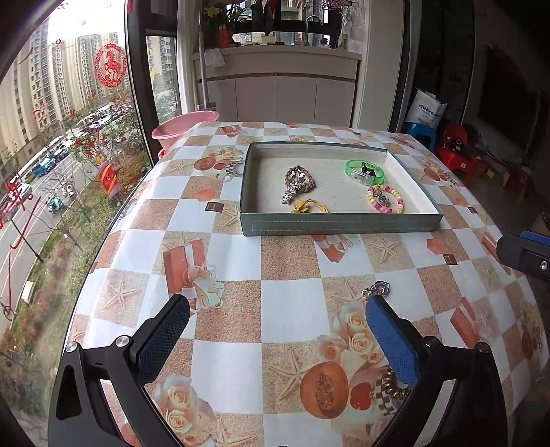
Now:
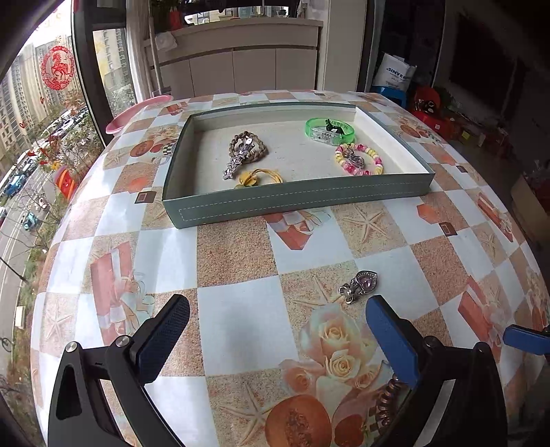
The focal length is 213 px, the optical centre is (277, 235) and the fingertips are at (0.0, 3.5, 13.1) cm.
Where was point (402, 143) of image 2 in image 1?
[421, 187]
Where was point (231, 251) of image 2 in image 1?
[287, 257]
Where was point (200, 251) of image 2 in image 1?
[263, 254]
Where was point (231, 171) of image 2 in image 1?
[288, 198]
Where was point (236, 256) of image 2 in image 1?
[291, 261]
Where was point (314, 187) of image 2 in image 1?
[350, 218]
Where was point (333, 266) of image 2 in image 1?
[359, 276]
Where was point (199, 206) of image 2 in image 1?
[265, 222]
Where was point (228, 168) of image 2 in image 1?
[285, 195]
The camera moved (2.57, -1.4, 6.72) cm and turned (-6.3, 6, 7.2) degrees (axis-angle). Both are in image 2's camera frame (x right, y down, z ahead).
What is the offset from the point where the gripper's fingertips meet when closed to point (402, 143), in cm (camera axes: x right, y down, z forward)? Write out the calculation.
Same point in image 1: (421, 187)
Lens distortion: too large to triangulate
Estimated depth ~ 23.7 cm
Right of the camera ~ 17.3 cm
Down from the camera ~ -12.6 cm
From the fingertips = (right, down, depth) - fingertips = (17.3, -12.6, 23.7) - (0.0, 3.5, 13.1) = (17.3, -16.1, 10.6) cm
Would the fingertips close on that exact spot? no
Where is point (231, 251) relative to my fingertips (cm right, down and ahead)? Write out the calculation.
Same point in image 1: (287, 257)
Lens distortion: small
Without the rotation = (287, 257) rotated by (6.3, -6, -7.2) degrees = (266, 234)
Shift in x = 266 - 231 = 35 px
Pixels from centre = 266 - 277 = -11 px
Depth = (focal length * move right - pixels from centre * move ahead) / shift = (213 * 2.57 - (-11) * 6.72) / 35 = (547.41 - (-73.92)) / 35 = 621.33 / 35 = 17.8 cm
Right of the camera = (x - centre x) * depth / focal length = (231 - 277) * 17.8 / 213 = -3.8 cm
Down from the camera = (y - centre y) * depth / focal length = (251 - 235) * 17.8 / 213 = 1.3 cm
From the fingertips = (right, down, depth) - fingertips = (-3.8, 1.3, 17.8) - (0.0, 3.5, 13.1) = (-3.8, -2.2, 4.7) cm
Would the fingertips close on that exact spot? no
